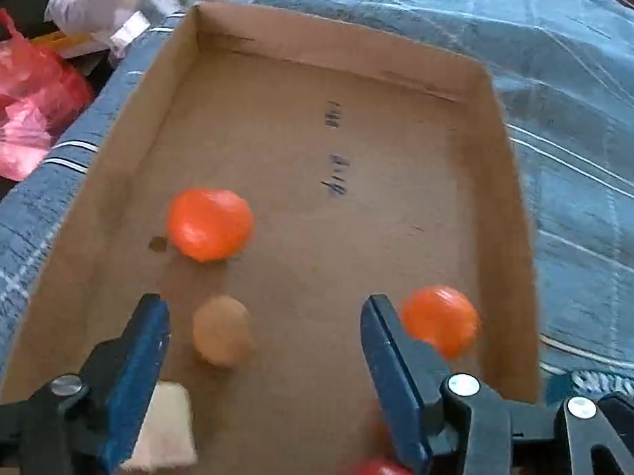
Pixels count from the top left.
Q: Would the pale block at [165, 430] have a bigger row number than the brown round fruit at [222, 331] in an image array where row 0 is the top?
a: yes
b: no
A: a
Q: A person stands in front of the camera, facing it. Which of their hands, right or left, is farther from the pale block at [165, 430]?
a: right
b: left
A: b
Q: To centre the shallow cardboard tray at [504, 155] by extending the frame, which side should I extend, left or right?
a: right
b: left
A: a
